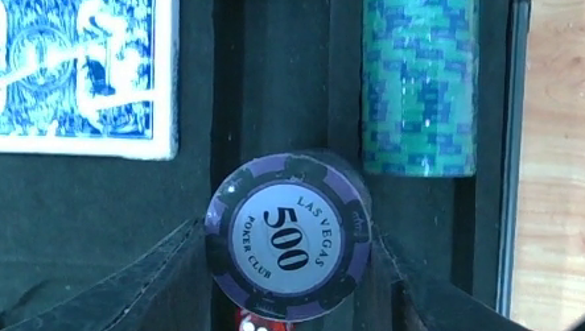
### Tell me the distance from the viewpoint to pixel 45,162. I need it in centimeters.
20.5cm

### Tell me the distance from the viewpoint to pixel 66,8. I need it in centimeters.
19.6cm

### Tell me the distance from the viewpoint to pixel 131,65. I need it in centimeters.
19.5cm

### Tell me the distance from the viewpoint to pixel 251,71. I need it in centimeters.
22.0cm

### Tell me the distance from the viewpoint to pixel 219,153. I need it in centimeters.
20.9cm

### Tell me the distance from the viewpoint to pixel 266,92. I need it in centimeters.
22.1cm

